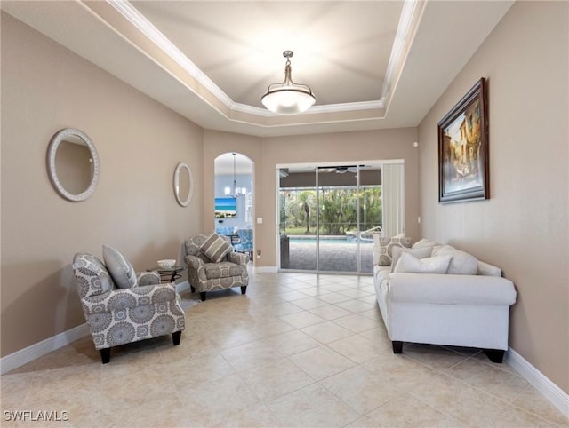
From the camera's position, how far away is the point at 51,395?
7.14 feet

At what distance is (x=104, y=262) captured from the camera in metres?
3.05

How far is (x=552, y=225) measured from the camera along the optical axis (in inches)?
80.4

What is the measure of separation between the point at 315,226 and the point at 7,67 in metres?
5.28

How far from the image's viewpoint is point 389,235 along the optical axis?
609 cm

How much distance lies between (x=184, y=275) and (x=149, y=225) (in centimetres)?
131

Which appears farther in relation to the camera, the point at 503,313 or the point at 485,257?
the point at 485,257

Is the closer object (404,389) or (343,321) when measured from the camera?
(404,389)

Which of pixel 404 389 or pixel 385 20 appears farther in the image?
pixel 385 20

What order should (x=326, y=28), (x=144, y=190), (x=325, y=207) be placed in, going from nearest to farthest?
(x=326, y=28)
(x=144, y=190)
(x=325, y=207)

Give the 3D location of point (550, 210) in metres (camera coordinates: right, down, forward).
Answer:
(1.80, -0.02, 2.06)

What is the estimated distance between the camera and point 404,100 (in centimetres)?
451

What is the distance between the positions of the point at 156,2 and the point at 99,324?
9.62ft

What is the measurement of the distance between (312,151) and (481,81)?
366 centimetres

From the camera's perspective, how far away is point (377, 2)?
2.82 metres

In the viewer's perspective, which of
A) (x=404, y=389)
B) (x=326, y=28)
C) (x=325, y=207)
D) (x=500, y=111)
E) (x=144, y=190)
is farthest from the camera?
(x=325, y=207)

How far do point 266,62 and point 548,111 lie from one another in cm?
304

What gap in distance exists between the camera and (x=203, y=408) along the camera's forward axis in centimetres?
203

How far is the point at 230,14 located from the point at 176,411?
3397mm

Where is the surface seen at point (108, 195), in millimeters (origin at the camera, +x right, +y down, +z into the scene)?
(-2076, -215, 3605)

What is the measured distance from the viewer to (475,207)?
3.24m

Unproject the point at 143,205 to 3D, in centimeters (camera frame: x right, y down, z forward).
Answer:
(-196, -12, 423)

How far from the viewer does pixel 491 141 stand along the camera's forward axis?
2.87 meters
